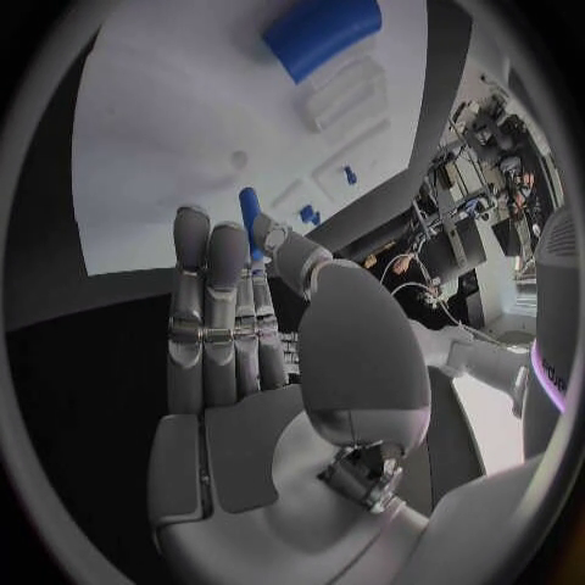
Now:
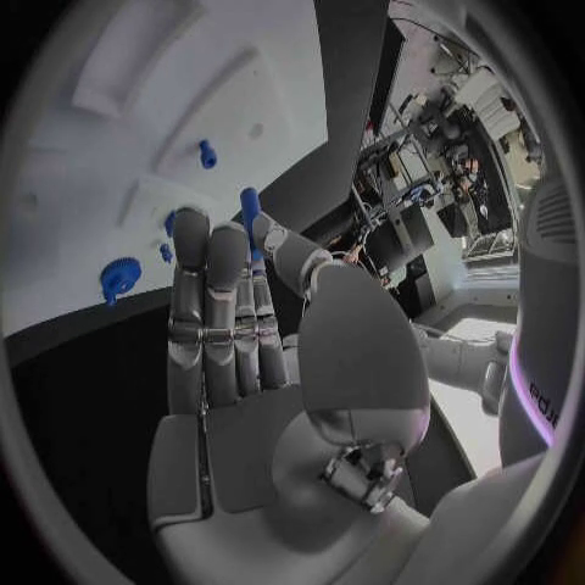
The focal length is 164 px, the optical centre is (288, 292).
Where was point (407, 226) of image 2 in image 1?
[462, 238]
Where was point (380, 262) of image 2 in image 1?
[433, 272]
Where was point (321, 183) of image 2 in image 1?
[394, 195]
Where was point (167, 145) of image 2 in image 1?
[325, 159]
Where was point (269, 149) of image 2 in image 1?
[373, 171]
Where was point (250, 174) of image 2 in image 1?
[356, 186]
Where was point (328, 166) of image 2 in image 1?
[403, 183]
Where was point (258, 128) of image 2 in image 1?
[373, 158]
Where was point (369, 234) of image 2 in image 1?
[425, 243]
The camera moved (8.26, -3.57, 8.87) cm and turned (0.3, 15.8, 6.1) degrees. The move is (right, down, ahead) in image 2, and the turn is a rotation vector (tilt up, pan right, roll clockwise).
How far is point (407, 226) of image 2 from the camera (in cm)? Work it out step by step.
In image 1: (462, 238)
Lens distortion: too large to triangulate
Depth by eye ≈ 98.0 cm
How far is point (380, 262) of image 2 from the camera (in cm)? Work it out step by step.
In image 1: (433, 272)
Lens distortion: too large to triangulate
Depth by eye ≈ 111.5 cm
